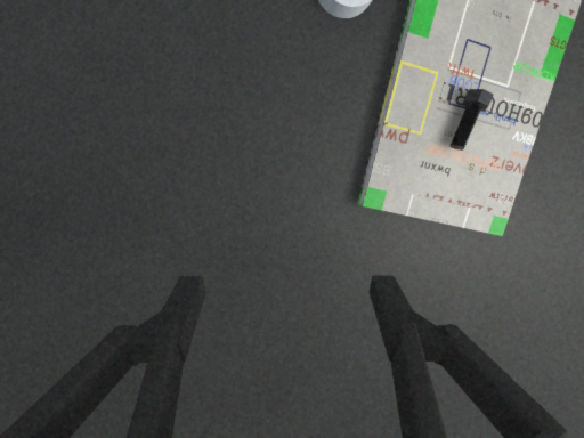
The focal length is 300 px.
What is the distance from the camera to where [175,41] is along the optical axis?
0.758 feet

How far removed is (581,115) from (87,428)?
1.814 ft

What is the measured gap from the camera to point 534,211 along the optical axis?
0.997 feet

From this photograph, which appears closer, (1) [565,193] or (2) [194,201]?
(2) [194,201]

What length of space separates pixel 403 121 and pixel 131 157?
0.738 ft

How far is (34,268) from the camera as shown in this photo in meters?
0.247

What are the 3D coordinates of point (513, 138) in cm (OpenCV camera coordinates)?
(20.0, -7.2, 27.1)

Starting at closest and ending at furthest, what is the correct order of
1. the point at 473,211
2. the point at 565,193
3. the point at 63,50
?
the point at 63,50 < the point at 473,211 < the point at 565,193

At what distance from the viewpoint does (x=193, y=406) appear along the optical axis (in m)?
0.290

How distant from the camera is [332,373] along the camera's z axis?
0.305 metres

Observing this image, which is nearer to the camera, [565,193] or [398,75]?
[398,75]

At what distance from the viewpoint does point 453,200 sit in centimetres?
27.4

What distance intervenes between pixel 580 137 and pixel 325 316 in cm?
30.5

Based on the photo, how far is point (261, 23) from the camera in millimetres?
237

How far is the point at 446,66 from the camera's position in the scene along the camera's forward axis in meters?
0.251

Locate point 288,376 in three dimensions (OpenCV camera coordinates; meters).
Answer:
(-0.004, 0.156, 0.298)

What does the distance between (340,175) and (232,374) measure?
21.5 cm
